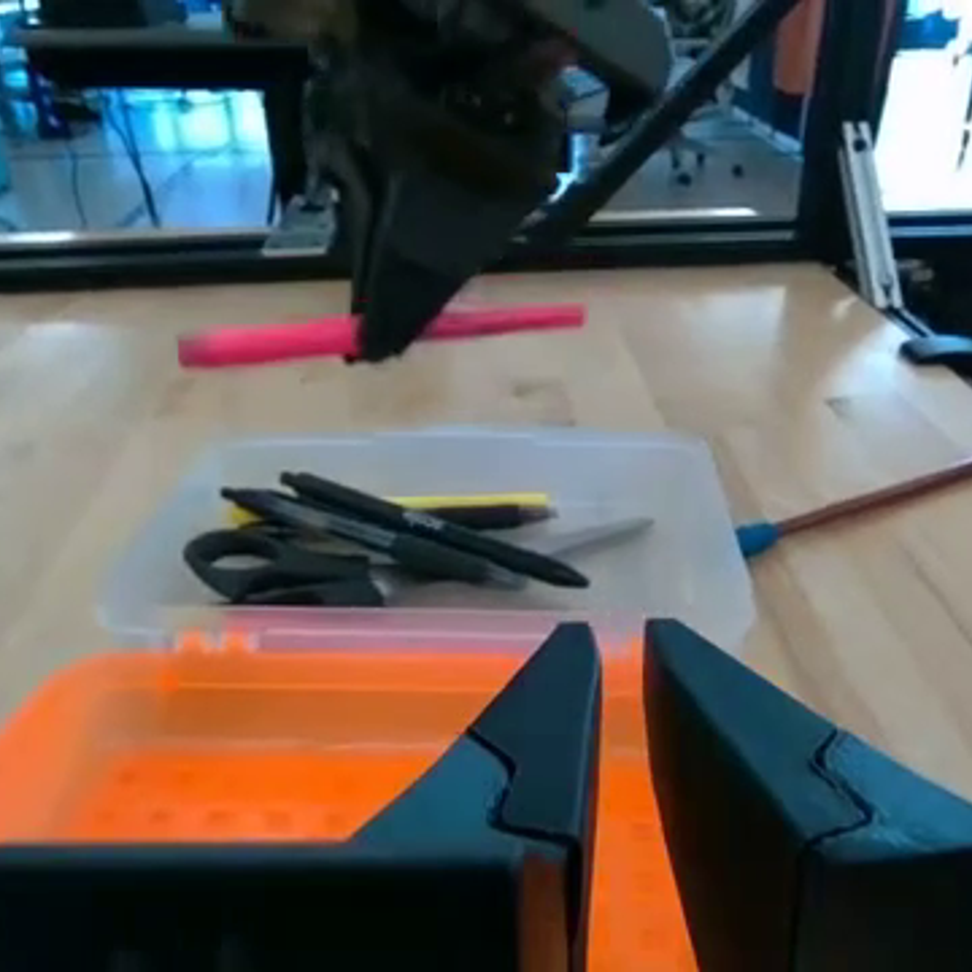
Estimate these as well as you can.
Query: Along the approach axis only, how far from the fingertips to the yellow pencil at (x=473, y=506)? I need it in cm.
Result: approximately 26 centimetres
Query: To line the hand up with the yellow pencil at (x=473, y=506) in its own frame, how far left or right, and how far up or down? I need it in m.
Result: left: 0.04 metres; down: 0.08 metres
